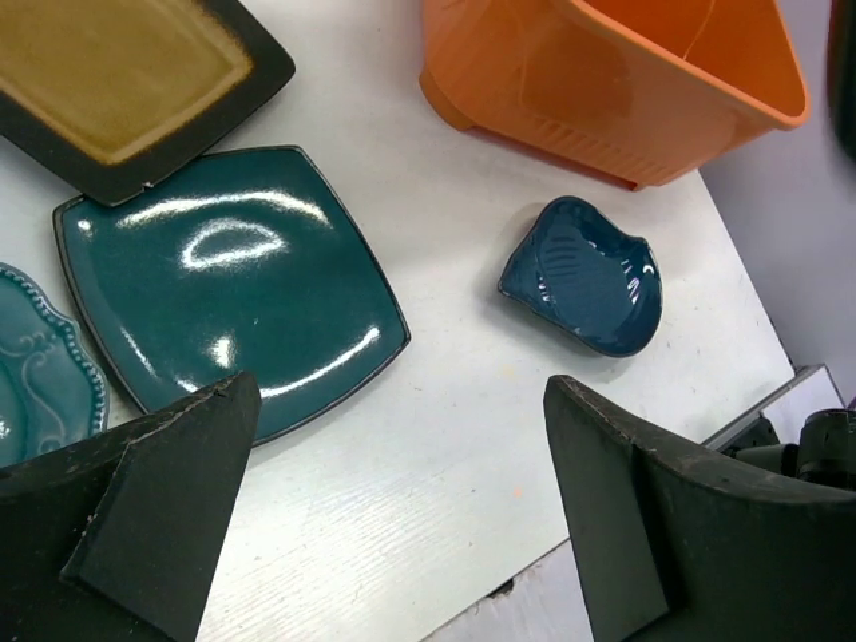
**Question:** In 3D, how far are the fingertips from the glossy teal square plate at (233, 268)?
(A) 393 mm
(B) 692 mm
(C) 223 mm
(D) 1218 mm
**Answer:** C

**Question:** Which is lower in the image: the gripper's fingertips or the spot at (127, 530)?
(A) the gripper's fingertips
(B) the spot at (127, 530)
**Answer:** B

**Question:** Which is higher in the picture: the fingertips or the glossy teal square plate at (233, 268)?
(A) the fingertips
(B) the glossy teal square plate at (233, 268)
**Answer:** B

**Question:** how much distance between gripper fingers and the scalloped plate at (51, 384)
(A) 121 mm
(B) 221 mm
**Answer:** B

